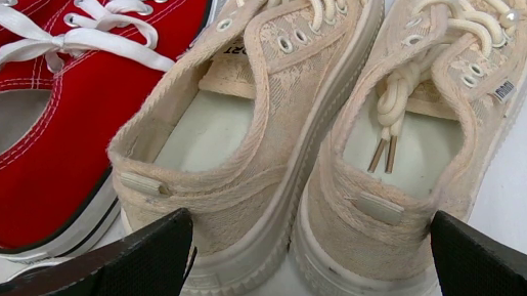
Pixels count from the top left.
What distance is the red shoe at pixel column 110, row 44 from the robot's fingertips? Distance from the fingertips to the red shoe at pixel column 110, row 44: 5.7 in.
